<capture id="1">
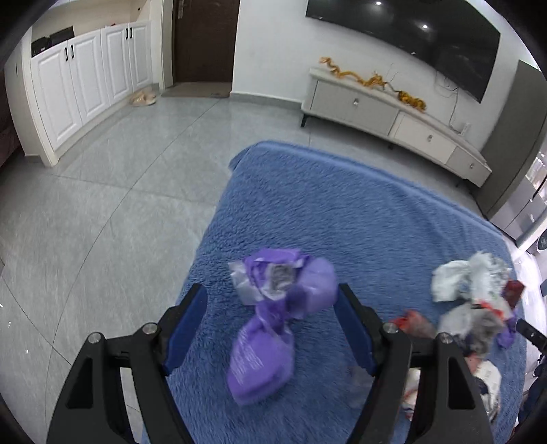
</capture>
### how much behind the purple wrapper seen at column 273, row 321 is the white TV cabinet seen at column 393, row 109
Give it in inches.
36.9

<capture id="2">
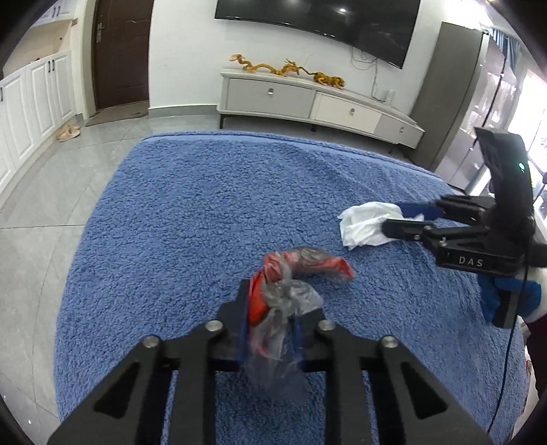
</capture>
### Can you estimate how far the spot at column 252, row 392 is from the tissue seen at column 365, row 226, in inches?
6.2

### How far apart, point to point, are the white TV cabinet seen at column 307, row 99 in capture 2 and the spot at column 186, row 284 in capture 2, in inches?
57.9

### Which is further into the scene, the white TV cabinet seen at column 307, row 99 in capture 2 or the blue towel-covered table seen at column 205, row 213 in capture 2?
white TV cabinet

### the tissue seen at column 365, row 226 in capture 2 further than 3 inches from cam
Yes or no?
Yes.

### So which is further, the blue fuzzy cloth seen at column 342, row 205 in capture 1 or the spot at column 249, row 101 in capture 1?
spot at column 249, row 101 in capture 1

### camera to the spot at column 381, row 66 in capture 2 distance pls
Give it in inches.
47.0

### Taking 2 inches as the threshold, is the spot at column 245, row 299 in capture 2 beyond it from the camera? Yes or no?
Yes.

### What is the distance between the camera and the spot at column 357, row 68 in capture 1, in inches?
41.5

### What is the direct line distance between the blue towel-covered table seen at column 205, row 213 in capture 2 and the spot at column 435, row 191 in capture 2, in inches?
15.8

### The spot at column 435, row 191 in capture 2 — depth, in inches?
12.1

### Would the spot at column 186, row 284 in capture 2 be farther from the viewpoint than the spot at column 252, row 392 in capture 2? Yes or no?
Yes.

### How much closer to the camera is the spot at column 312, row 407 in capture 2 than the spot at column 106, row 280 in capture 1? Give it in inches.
17.1

